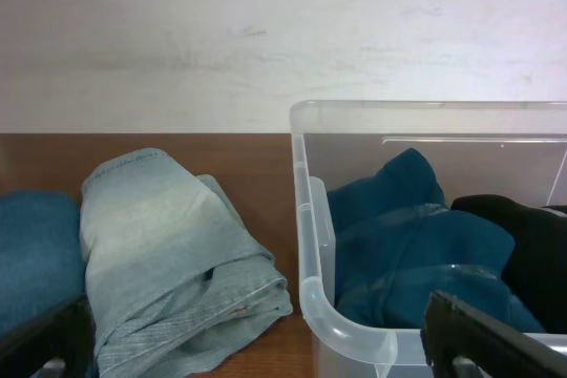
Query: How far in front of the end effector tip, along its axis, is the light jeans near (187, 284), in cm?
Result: 13.1 centimetres
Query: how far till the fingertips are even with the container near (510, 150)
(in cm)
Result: 26.8 centimetres
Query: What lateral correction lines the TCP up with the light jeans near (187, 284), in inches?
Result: left by 2.2 inches
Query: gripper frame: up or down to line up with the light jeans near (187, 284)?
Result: down
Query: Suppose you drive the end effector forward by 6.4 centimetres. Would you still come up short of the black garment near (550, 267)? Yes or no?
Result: yes
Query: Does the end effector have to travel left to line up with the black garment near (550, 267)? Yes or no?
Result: no
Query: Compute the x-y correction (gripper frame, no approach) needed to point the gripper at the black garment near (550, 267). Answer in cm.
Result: right by 20.6 centimetres, then down by 8.3 centimetres
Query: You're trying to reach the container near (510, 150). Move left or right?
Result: right
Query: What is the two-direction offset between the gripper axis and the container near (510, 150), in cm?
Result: right by 26.3 centimetres, then down by 4.7 centimetres
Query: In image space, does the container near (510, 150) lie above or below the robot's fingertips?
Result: above
